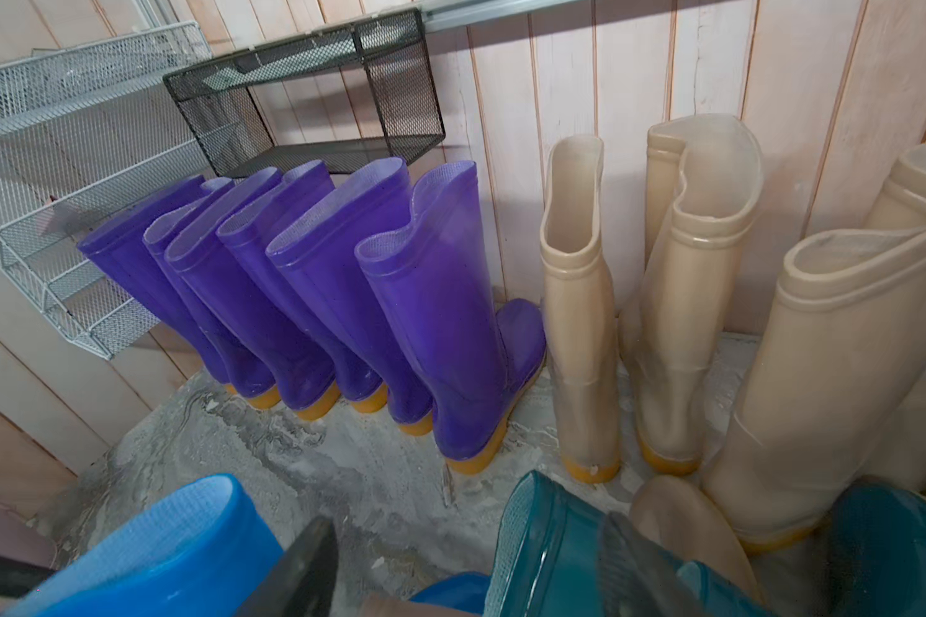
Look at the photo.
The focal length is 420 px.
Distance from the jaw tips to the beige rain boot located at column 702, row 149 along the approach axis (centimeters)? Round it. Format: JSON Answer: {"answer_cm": 26}
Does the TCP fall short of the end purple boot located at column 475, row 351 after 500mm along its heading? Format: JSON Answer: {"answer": false}
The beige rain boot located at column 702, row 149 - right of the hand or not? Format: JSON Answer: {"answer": true}
